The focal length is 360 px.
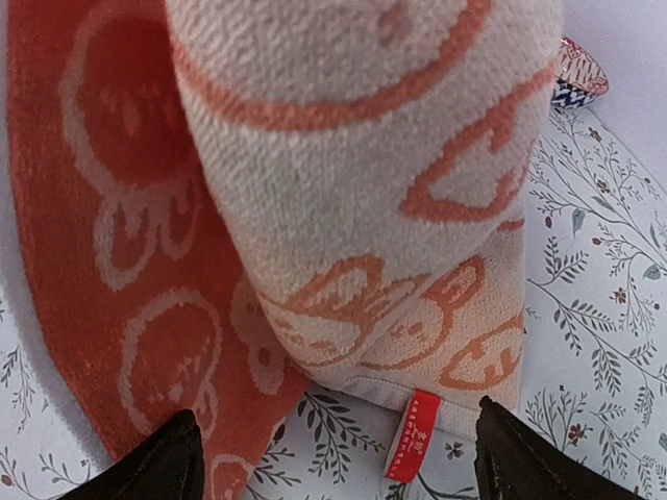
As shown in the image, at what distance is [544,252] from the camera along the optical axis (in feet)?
0.72

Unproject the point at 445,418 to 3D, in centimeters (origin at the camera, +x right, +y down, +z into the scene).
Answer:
(5.9, 9.1, 16.8)

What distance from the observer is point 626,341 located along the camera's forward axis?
0.636 feet

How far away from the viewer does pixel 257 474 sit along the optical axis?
148 millimetres

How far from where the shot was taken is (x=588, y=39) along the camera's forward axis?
26.2 centimetres

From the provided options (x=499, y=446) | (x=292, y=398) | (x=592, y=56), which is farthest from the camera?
(x=592, y=56)

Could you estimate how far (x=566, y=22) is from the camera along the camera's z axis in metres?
0.27

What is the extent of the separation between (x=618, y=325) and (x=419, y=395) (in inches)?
6.74

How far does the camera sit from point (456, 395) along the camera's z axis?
0.533 feet

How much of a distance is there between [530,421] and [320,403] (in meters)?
0.12

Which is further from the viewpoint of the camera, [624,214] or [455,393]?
[624,214]

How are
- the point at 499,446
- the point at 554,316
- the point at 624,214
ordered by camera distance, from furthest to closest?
the point at 624,214
the point at 554,316
the point at 499,446

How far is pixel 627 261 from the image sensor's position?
0.734 ft

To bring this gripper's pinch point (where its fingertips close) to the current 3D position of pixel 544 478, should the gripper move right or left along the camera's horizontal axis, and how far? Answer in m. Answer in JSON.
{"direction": "right", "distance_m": 0.043}

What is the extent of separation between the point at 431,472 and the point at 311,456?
0.209 feet

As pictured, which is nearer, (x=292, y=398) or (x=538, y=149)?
(x=292, y=398)

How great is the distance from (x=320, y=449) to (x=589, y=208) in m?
0.27

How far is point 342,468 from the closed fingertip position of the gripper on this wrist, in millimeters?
83

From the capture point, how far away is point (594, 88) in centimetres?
26.0

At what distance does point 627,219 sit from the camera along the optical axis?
244 mm

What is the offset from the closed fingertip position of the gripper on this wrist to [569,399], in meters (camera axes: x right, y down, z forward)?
(0.145, 0.043, 0.081)

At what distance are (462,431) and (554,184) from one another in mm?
204

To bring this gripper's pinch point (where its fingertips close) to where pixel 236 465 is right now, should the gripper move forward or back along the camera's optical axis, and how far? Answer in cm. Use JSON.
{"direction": "forward", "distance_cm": 4.1}

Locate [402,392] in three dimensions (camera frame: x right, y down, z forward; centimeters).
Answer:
(3.4, 7.2, 16.4)

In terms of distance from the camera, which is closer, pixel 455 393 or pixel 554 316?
pixel 455 393

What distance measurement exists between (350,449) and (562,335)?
15.0cm

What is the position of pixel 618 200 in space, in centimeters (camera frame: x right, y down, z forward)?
(26.1, -4.3, 25.2)
